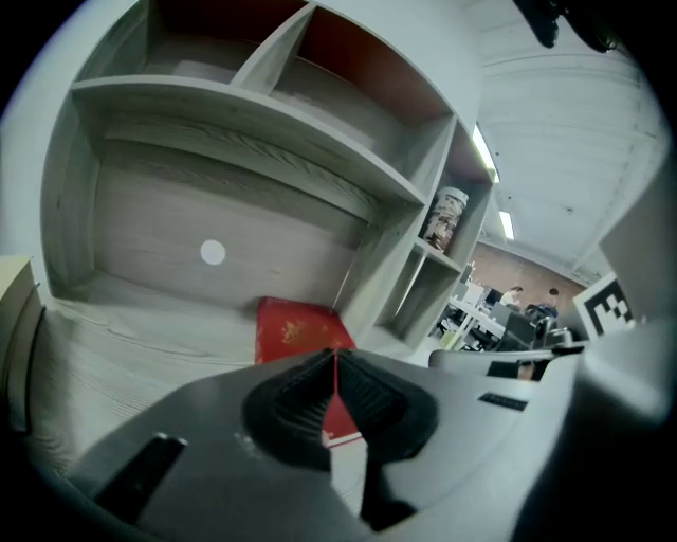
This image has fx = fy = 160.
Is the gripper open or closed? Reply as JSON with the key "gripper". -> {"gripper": "closed"}
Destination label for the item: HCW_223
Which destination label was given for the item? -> HCW_223
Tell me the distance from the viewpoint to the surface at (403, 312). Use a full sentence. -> Seen from the camera, the surface at (403, 312) lies at a depth of 0.495 m.
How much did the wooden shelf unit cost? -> The photo can't tell me what the shelf unit cost.
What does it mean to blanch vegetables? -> Boil them briefly, then cool them in ice water.
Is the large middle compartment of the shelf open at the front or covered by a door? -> It is open at the front, with no door covering it.
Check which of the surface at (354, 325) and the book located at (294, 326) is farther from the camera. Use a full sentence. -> Between the surface at (354, 325) and the book located at (294, 326), the one lying at greater depth is the surface at (354, 325).
